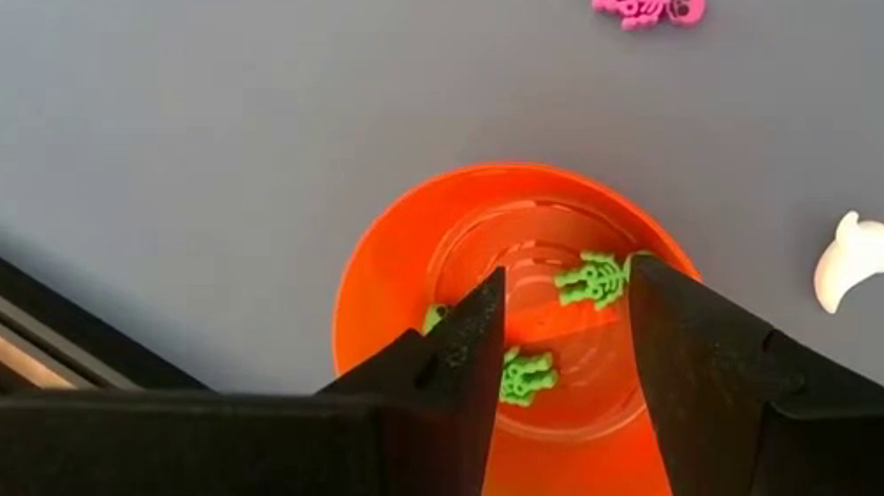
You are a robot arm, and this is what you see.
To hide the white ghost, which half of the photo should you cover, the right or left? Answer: right
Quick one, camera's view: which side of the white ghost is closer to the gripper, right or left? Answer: left
